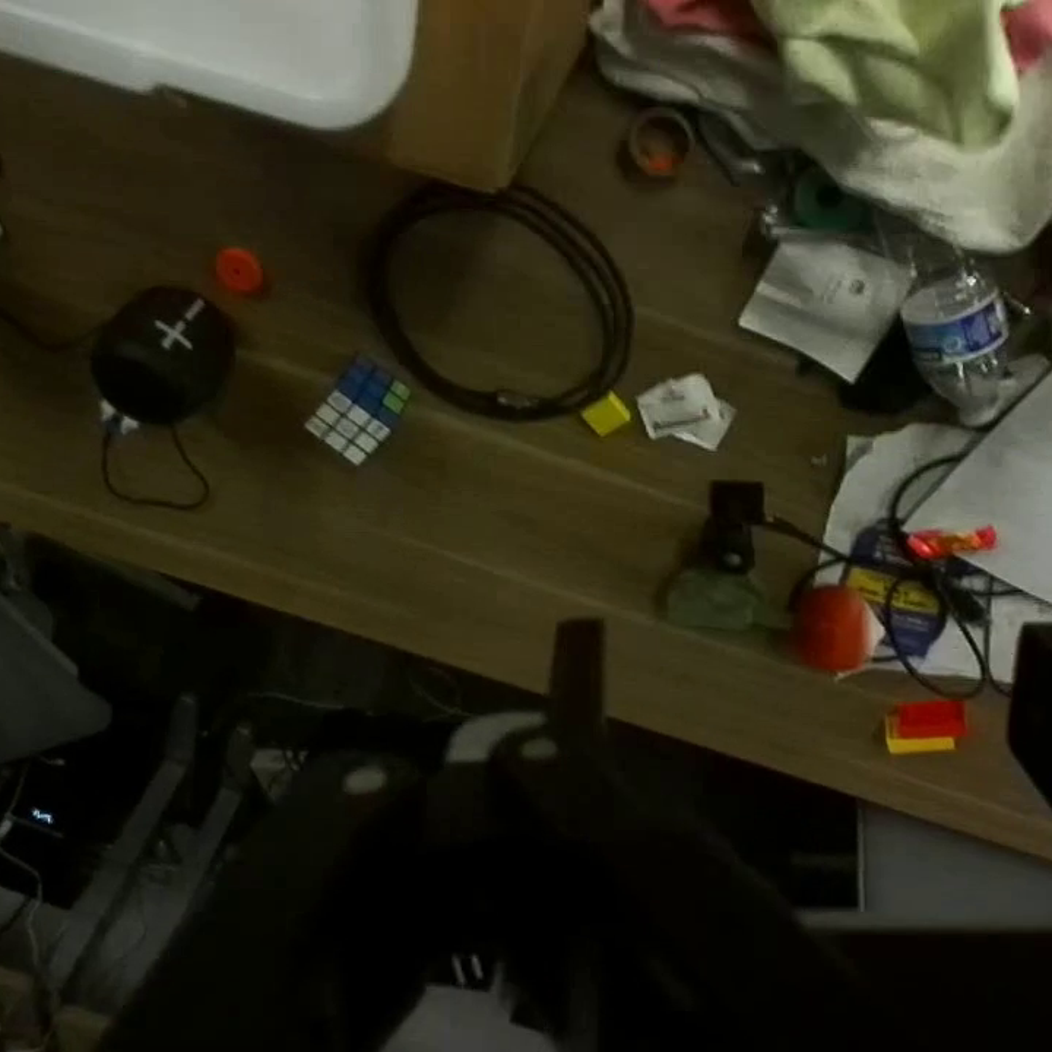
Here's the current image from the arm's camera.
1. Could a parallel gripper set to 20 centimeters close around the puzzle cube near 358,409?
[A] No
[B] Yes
B
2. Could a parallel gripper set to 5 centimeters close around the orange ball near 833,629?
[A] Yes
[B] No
B
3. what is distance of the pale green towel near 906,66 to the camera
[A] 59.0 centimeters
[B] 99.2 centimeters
A
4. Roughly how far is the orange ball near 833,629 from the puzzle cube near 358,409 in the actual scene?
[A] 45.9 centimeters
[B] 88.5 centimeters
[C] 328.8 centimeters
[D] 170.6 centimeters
A
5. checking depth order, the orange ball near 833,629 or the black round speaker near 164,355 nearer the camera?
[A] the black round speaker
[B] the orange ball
A
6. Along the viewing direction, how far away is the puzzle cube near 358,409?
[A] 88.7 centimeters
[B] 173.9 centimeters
A
